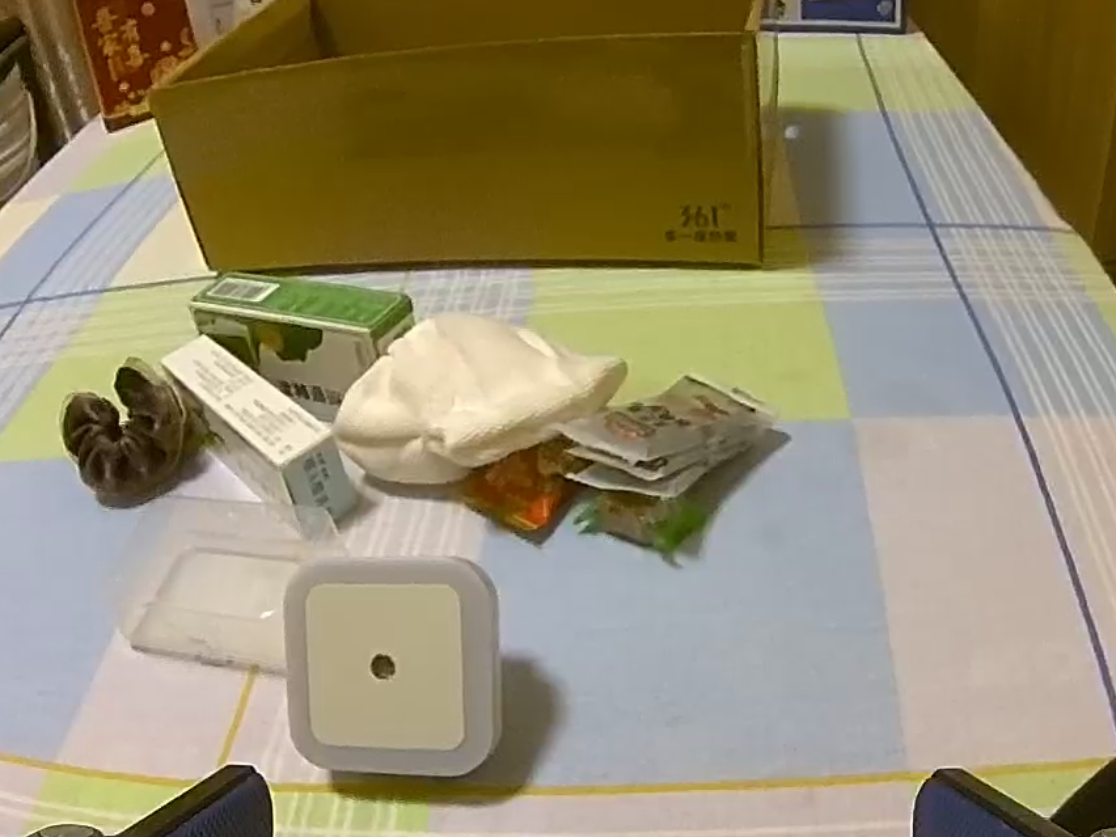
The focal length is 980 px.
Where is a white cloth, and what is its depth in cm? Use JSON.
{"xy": [468, 388], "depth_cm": 37.3}
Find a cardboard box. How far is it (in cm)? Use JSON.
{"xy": [548, 104], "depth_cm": 45.2}
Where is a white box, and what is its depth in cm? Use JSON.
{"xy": [279, 447], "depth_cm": 37.1}
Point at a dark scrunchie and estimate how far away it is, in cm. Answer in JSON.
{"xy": [134, 447], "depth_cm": 40.4}
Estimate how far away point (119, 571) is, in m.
0.387
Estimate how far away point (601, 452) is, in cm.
36.1
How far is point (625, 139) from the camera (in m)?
0.460
